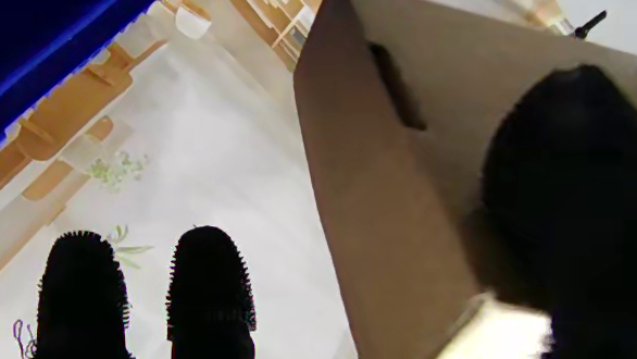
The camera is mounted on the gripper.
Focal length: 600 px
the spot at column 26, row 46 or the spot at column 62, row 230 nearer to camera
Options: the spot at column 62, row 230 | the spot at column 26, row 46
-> the spot at column 26, row 46
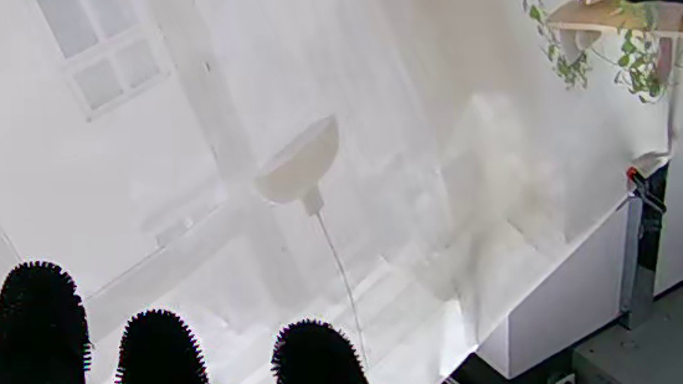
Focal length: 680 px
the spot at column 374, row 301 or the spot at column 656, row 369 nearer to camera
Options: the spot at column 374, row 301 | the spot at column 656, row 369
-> the spot at column 374, row 301
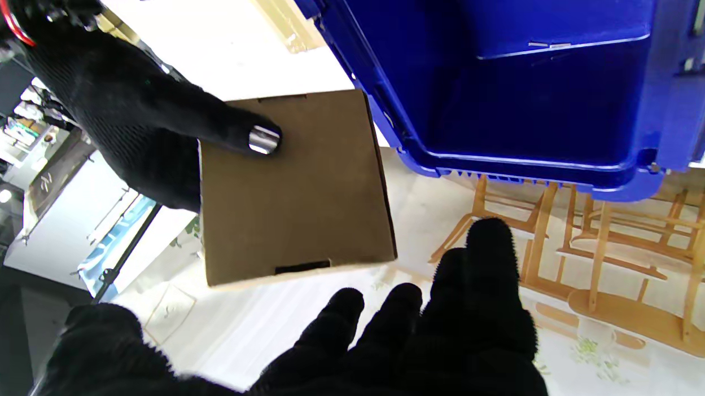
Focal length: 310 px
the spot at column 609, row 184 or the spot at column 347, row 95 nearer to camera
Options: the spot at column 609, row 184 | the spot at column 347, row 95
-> the spot at column 347, row 95
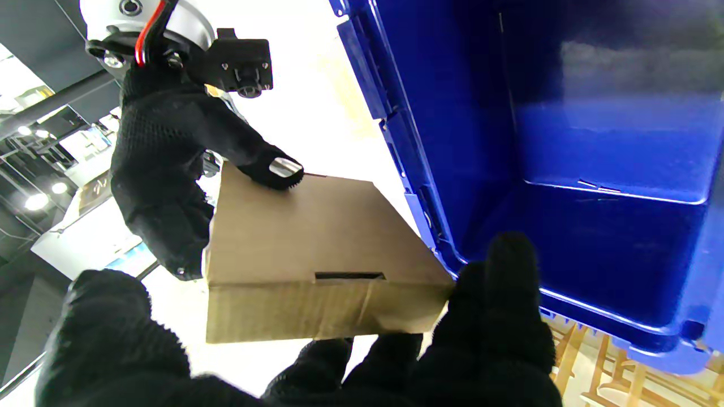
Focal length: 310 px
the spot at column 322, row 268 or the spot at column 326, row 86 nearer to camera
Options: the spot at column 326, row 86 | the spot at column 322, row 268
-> the spot at column 322, row 268
